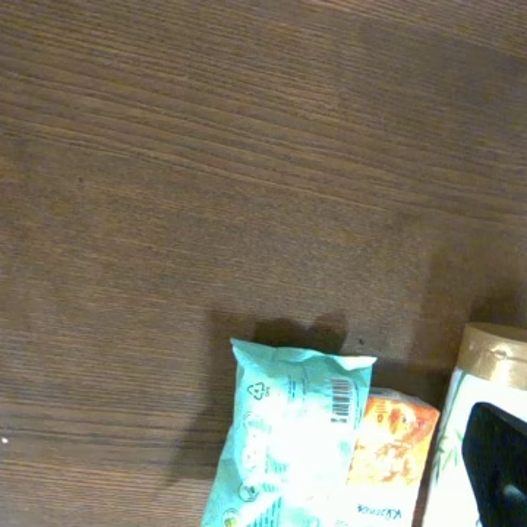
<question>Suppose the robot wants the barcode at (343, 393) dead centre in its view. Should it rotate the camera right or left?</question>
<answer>right</answer>
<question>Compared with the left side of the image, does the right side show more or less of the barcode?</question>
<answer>more</answer>
